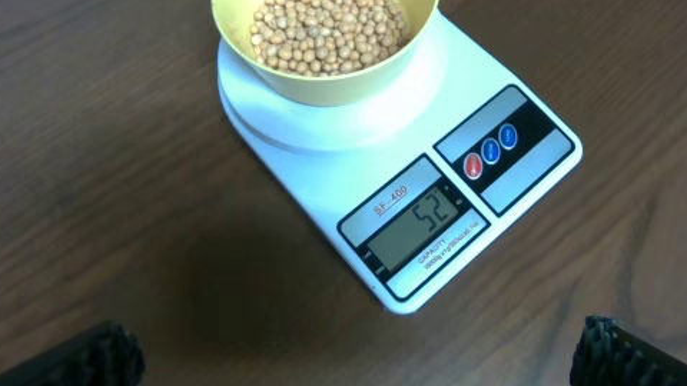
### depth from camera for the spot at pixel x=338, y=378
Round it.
roughly 25 cm

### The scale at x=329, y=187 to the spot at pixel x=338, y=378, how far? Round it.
roughly 10 cm

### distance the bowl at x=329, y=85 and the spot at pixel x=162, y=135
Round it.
roughly 14 cm

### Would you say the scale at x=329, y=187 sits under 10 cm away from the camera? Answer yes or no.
no

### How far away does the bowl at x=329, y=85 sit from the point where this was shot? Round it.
roughly 22 cm

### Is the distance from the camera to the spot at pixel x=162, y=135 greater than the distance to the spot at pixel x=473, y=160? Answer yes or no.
yes

